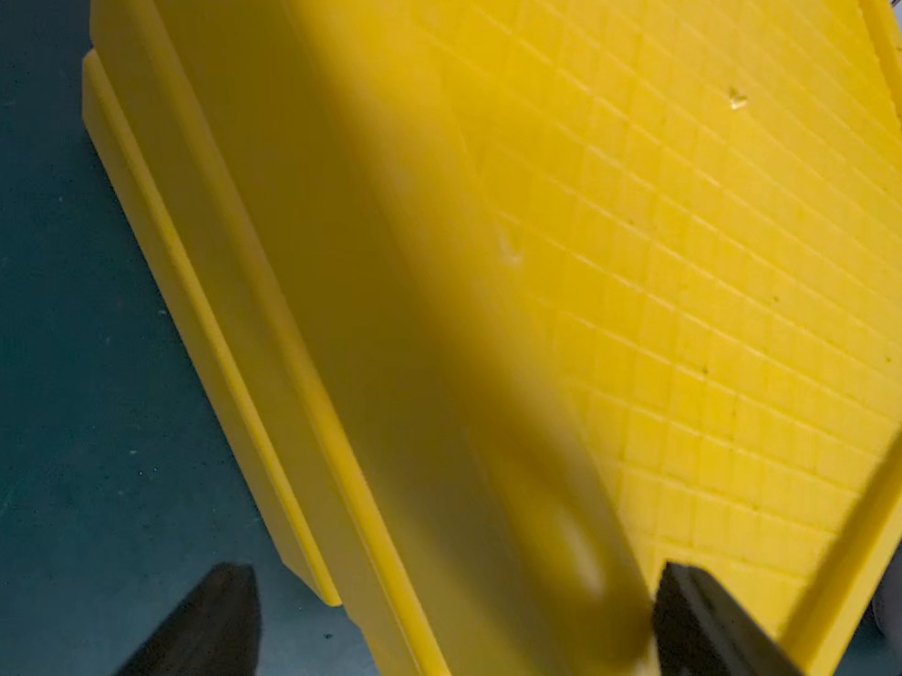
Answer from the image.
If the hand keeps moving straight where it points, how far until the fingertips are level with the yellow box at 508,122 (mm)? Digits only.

36

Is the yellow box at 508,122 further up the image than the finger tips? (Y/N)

Y

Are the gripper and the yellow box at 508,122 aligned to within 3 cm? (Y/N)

N

